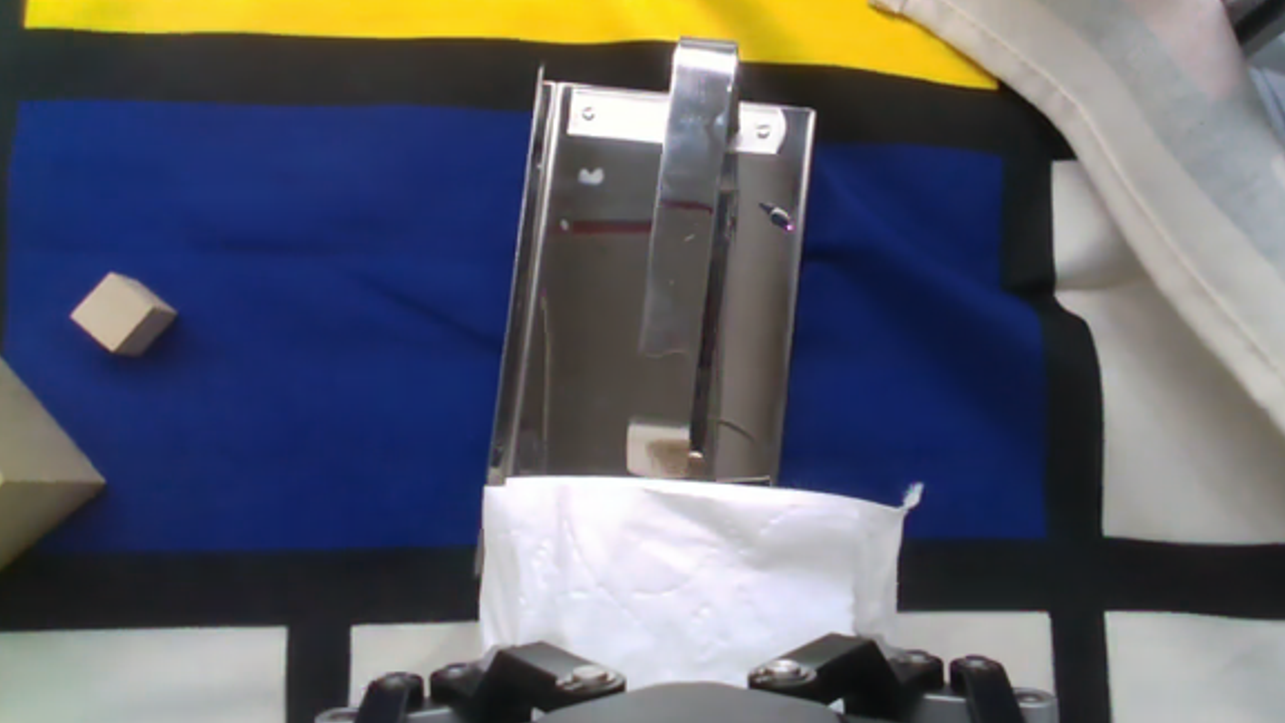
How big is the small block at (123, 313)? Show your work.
Physical span ~ 2.3 cm
Opposite edges: (98, 342), (146, 290)
Span in the image = sqrt((146 - 98)**2 + (342 - 290)**2) = 71 px
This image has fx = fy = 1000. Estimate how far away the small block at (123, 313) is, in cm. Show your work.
Depth = focal length * physical span / span in the image = 1000 * 2.3 / 71 = 32.4 cm
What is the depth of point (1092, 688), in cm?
36.2
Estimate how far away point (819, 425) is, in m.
0.367
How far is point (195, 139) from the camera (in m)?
0.361
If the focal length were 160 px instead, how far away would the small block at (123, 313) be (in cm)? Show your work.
Depth = focal length * physical span / span in the image = 160 * 2.3 / 71 = 5.2 cm
